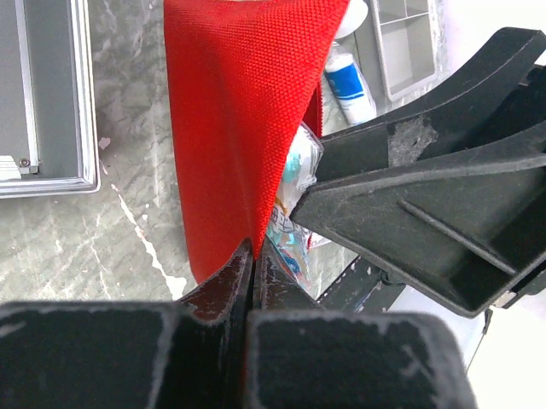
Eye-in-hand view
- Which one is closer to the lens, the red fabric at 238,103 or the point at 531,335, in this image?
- the red fabric at 238,103
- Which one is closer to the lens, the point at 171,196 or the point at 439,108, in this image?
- the point at 439,108
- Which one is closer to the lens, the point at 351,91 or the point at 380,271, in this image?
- the point at 351,91
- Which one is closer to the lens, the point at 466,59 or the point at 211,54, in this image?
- the point at 211,54
